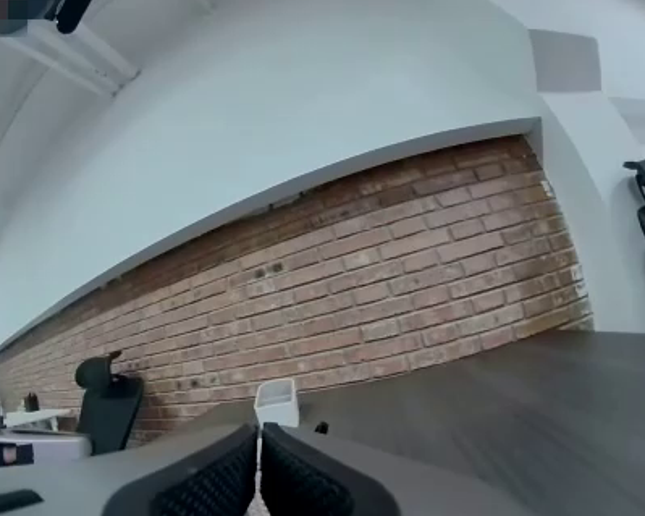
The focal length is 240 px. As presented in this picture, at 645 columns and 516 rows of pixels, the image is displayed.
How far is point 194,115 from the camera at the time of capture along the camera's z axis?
38.25 inches

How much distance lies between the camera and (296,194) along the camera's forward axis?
3.058 feet

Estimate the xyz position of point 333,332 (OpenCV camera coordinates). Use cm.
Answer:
(4.2, 24.2, 78.5)

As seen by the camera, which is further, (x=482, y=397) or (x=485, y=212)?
(x=485, y=212)

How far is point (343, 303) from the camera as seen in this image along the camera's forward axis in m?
0.806

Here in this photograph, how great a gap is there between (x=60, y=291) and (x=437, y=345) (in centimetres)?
190.5

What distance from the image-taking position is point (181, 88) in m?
1.056

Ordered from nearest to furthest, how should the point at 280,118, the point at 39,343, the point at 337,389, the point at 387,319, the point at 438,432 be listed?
the point at 438,432
the point at 337,389
the point at 387,319
the point at 280,118
the point at 39,343

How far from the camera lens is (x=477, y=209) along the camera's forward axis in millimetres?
820

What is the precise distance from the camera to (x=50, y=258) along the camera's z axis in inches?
39.62

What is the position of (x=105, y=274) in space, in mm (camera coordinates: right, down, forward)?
(-1029, 35, 888)

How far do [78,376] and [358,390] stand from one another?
4.142ft

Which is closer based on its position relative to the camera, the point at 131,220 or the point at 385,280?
the point at 385,280

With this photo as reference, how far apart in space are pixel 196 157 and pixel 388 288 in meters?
0.890

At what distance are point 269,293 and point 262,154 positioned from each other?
49.9 centimetres

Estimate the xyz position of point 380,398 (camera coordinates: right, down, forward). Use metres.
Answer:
(0.155, 0.333, 0.539)

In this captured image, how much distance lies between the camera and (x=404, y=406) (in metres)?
0.454

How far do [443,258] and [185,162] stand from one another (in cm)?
104.1

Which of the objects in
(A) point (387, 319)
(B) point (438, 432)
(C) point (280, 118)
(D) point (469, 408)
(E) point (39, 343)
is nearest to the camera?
(B) point (438, 432)

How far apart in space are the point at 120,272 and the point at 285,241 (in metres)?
0.834

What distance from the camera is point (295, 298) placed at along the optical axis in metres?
0.834

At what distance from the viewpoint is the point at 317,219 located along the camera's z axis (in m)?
0.894

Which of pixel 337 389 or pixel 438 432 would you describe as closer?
pixel 438 432
